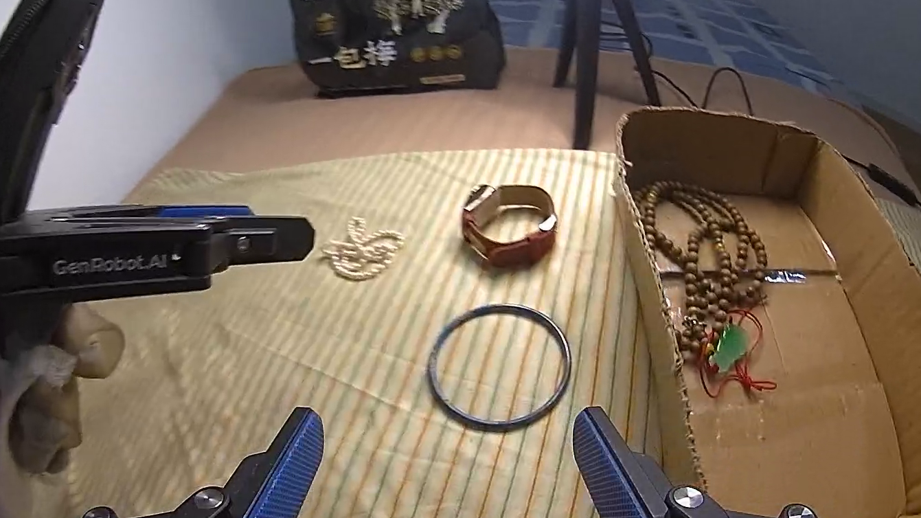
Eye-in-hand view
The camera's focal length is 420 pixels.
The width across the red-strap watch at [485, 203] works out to 6 cm.
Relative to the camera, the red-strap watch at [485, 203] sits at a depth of 25 cm.
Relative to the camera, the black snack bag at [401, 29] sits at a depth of 37 cm.
